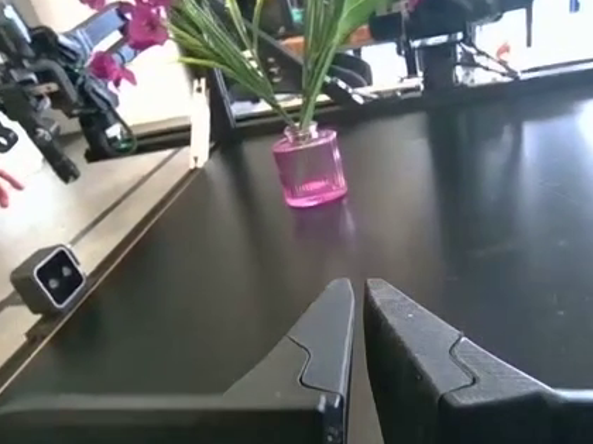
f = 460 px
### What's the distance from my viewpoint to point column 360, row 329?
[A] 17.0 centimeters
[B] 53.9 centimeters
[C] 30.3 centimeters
C

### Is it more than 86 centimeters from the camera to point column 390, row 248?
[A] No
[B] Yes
A

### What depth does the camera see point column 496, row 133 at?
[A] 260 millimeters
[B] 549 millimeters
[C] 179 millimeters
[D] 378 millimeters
B

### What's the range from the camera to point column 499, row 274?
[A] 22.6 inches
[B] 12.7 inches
B

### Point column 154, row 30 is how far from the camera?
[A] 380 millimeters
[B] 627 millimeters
A

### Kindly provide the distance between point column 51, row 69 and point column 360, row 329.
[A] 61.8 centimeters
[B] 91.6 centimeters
A

